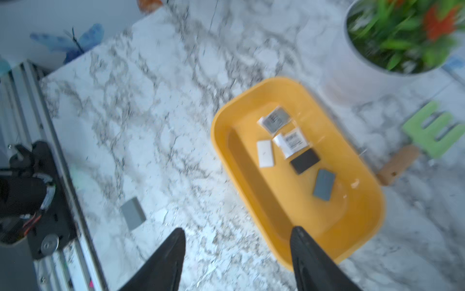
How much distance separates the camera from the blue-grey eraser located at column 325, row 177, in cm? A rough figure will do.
about 27 cm
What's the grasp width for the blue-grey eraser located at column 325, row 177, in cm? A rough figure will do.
about 3 cm
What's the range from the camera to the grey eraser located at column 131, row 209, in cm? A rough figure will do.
about 28 cm
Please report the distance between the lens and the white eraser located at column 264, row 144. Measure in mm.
about 293 mm
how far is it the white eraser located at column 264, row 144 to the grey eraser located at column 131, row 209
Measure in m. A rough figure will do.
about 0.26 m
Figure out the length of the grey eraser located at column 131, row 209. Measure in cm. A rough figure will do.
about 5 cm
